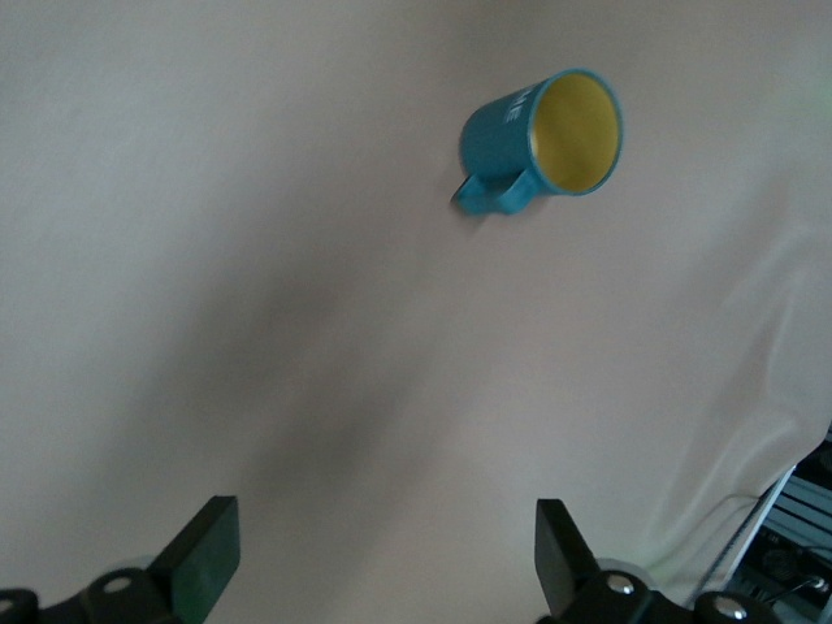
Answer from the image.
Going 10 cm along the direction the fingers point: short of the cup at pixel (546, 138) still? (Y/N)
Y.
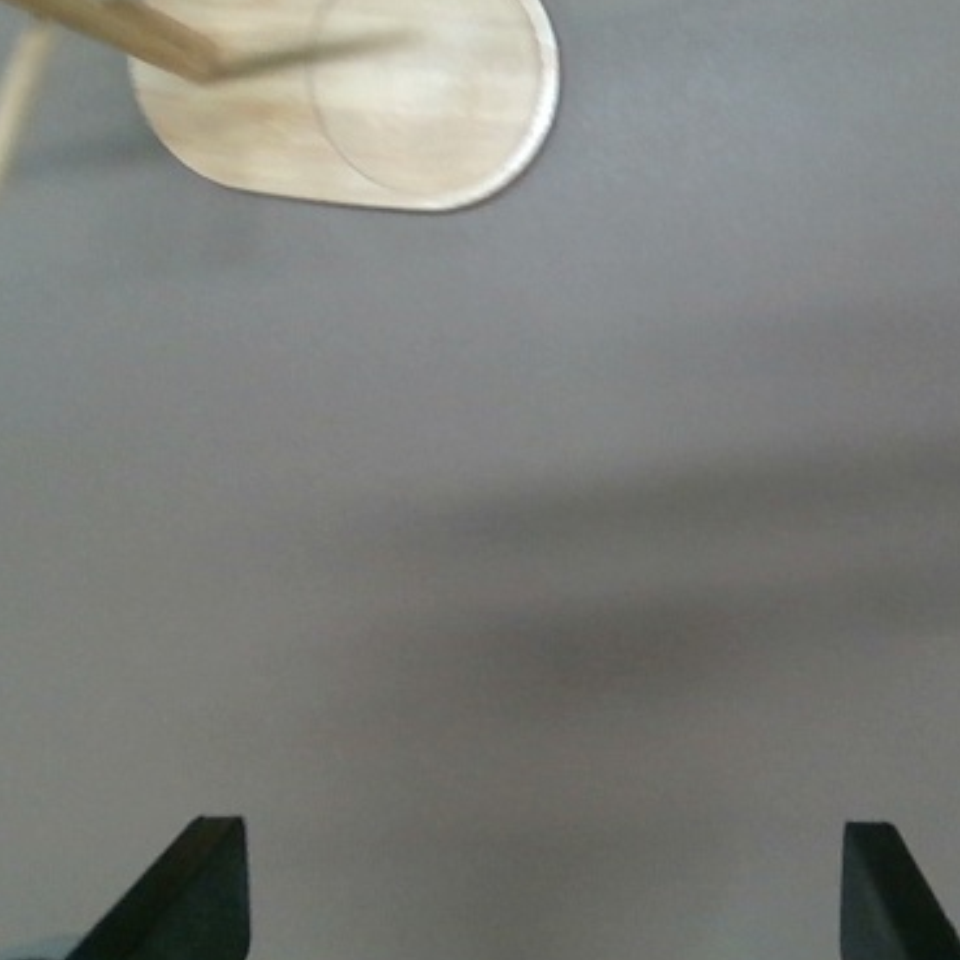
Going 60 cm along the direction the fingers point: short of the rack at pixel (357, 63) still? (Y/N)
N.
